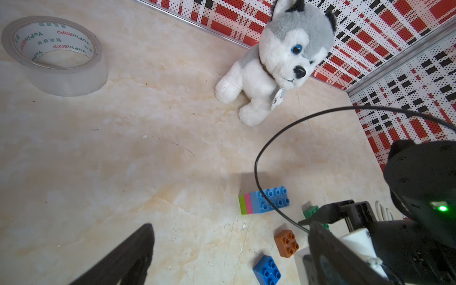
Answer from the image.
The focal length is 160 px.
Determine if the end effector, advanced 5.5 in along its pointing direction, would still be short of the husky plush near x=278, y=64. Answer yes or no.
yes
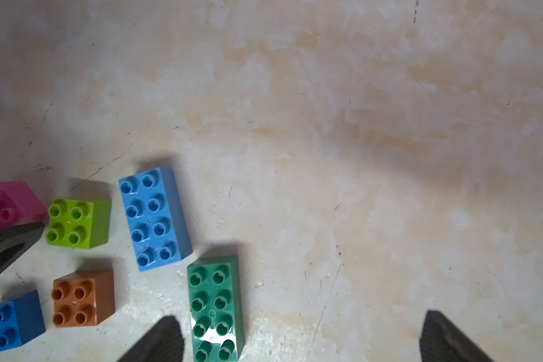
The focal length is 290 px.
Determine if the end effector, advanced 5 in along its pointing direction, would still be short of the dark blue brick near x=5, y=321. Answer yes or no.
no
